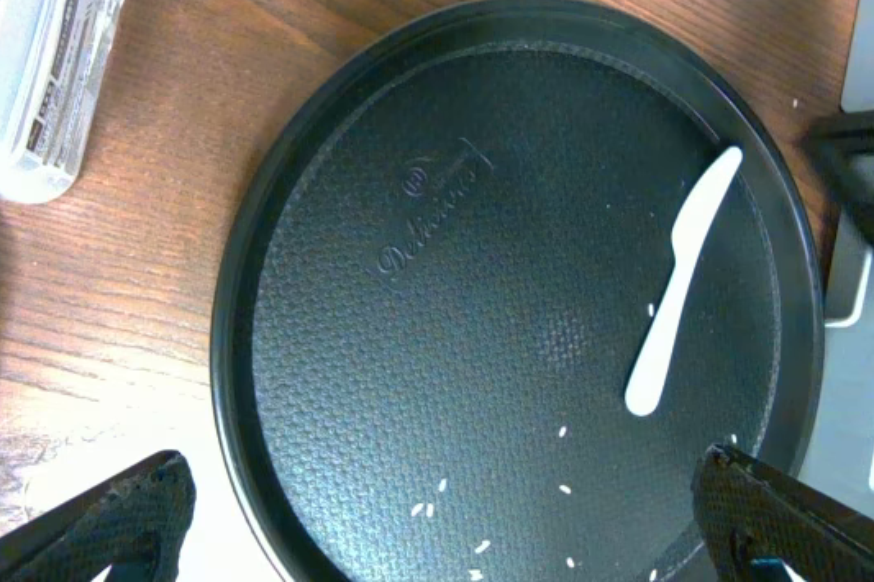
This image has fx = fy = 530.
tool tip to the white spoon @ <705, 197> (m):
0.293
